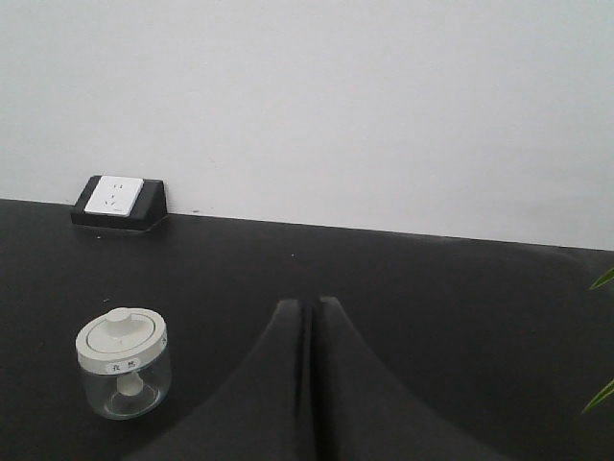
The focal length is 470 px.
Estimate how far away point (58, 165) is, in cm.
93.9
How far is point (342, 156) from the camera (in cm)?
82.6
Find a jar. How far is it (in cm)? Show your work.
Pixel: (124, 361)
Endpoints: (117, 307), (132, 418)
Apparent size = sqrt((132 - 117)^2 + (418 - 307)^2) = 112 px
Physical size: about 10.6 cm
Depth = focal length * physical size / apparent size = 470 * 10.6 / 112 = 44.5 cm
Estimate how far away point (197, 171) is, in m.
0.89
